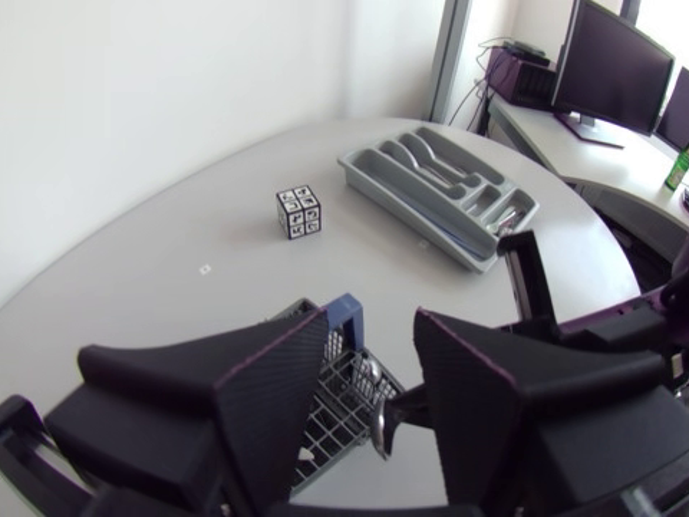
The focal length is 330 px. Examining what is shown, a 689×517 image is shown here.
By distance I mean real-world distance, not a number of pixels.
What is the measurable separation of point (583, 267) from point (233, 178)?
0.772 m

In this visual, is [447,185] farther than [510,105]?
No

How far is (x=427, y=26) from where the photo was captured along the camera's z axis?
3.119 ft

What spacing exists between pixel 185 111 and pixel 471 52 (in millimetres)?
1302

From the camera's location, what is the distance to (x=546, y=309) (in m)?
0.136

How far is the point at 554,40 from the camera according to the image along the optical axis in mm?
1315

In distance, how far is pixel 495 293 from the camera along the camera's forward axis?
1.634 ft

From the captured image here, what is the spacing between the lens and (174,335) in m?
0.426

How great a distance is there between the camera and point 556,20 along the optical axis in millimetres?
1228

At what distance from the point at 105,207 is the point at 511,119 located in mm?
1278

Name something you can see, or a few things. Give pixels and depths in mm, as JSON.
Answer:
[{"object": "marker cube", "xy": [297, 214], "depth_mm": 525}, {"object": "table", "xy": [144, 289], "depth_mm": 473}, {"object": "drawer tray", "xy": [408, 216], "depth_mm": 554}]

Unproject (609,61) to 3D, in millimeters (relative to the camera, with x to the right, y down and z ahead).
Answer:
(953, -706, 719)

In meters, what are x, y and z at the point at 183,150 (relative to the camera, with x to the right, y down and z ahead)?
(-0.366, -0.233, 0.636)

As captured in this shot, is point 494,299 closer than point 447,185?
Yes

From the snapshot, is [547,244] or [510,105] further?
[510,105]

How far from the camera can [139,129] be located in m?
0.527

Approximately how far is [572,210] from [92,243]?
3.602 ft

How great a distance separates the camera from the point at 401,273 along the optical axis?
1.708 ft
